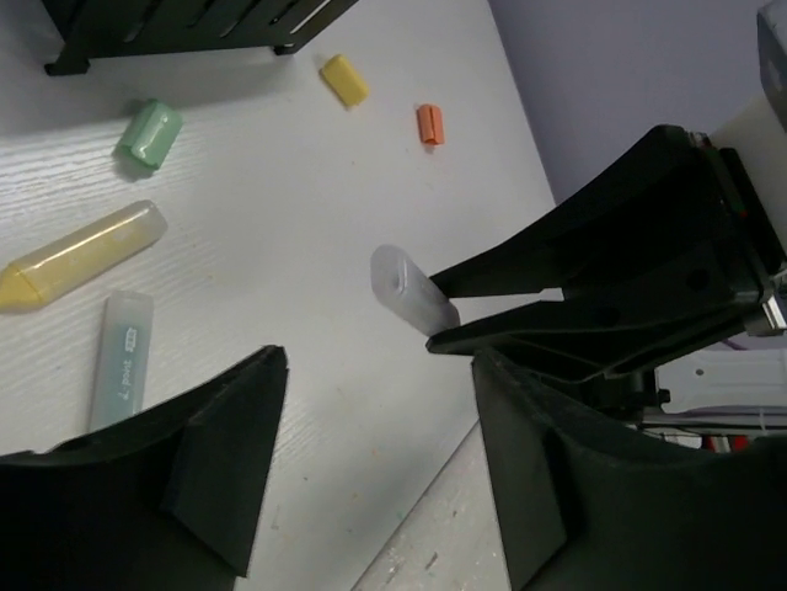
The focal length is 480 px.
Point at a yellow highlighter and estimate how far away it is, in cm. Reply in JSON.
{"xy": [80, 253], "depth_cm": 24.6}
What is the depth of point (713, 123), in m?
0.629
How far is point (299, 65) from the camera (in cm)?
39.2
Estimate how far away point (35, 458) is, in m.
0.063
